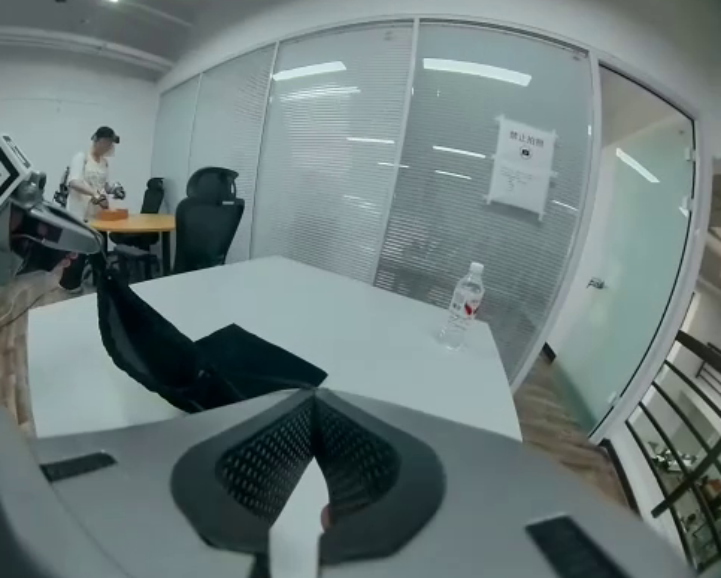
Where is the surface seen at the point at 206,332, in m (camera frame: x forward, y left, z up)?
(0.392, 0.312, -0.093)

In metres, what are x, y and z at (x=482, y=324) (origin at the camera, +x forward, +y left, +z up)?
(0.801, -0.451, -0.131)

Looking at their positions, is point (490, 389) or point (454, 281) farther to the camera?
point (454, 281)

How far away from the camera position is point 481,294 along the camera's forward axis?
53.7 centimetres

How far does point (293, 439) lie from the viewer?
0.280 ft

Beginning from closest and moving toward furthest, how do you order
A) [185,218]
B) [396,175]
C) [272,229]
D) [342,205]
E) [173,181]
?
[185,218] → [396,175] → [342,205] → [272,229] → [173,181]

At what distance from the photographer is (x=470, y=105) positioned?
1.004 m

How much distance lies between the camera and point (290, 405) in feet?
0.292

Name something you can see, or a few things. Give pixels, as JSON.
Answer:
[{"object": "glass-wall notice", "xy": [521, 166]}, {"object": "water bottle", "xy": [469, 303]}]

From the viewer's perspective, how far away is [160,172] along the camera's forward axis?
1.997 meters

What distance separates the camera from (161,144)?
188.0cm

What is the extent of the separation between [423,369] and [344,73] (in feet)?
5.671

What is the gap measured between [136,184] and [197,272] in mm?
3135

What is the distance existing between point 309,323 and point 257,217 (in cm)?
145.4

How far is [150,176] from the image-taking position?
212.2 centimetres

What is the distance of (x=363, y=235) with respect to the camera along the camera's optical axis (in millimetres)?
1401

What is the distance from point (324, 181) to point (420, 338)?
1.210 metres

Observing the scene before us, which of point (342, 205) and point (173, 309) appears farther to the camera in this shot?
point (342, 205)
